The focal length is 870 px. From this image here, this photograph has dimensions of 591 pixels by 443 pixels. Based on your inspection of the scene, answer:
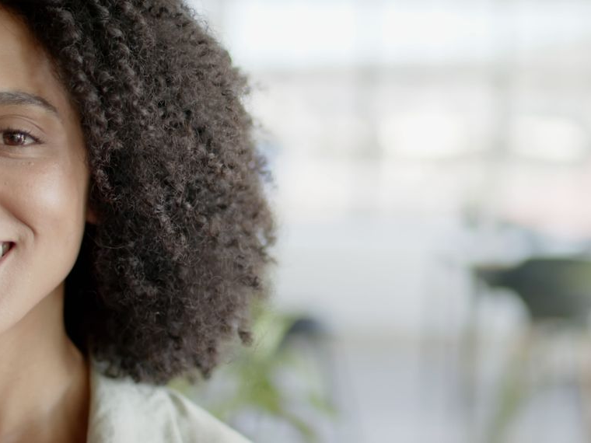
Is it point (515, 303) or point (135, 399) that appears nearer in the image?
point (135, 399)

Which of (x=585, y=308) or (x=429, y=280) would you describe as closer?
(x=585, y=308)

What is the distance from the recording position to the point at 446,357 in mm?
5635

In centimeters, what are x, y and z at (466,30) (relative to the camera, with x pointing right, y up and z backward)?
(115, 129, -584)

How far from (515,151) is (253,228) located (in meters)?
4.78

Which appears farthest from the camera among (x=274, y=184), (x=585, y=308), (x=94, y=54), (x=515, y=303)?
(x=515, y=303)

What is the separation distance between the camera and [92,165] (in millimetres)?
1110

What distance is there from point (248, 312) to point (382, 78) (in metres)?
4.79

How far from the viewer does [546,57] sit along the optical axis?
5.75 metres

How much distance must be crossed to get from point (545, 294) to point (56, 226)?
2968 mm

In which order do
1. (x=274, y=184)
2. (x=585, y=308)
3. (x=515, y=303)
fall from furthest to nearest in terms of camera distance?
(x=515, y=303), (x=585, y=308), (x=274, y=184)

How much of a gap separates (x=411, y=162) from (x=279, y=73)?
108 cm

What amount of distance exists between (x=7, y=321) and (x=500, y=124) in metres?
5.11

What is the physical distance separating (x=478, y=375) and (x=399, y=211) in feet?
4.25

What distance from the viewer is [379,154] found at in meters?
5.94

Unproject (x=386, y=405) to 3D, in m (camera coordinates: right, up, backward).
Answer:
(0.47, -0.96, -4.52)

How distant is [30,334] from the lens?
46.2 inches

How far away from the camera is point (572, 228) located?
18.8 feet

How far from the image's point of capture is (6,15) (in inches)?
41.5

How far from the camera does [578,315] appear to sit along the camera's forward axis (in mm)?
3641

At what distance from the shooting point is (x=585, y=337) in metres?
4.44

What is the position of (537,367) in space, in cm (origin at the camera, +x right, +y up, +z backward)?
(131, -79, -466)

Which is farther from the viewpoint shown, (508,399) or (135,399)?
(508,399)
